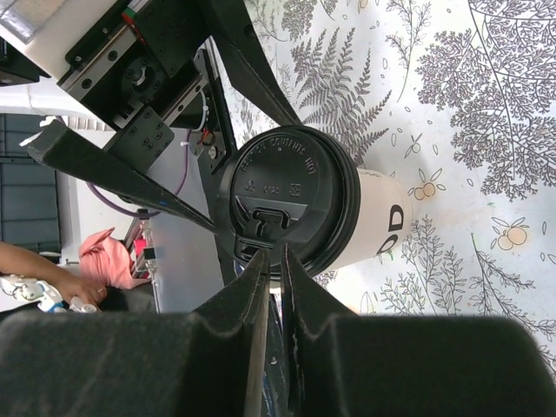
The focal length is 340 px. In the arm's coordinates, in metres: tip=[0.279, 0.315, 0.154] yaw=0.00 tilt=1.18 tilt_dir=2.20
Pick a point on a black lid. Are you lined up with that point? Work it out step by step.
Black lid: pixel (290, 191)
Going straight down, the gripper lands at: (328, 250)
Error right in the picture ≈ -0.020 m
Error up in the picture ≈ 0.029 m
Picture right, in the arm's axes = (cos(yaw), sin(yaw)) = (cos(0.00), sin(0.00)) = (1.000, 0.000)
Picture up, in the arm's axes = (-sin(yaw), cos(yaw)) = (0.000, 1.000)
Move = error right · picture right + error up · picture up = -0.020 · (1.000, 0.000) + 0.029 · (0.000, 1.000) = (-0.020, 0.029) m
New position = tip + move = (0.279, 0.315) + (-0.020, 0.029) = (0.259, 0.344) m
Distance to move = √((-0.020)² + 0.029²) = 0.035 m
Lined up (within 0.02 m)? 0.035 ≥ 0.02, so no
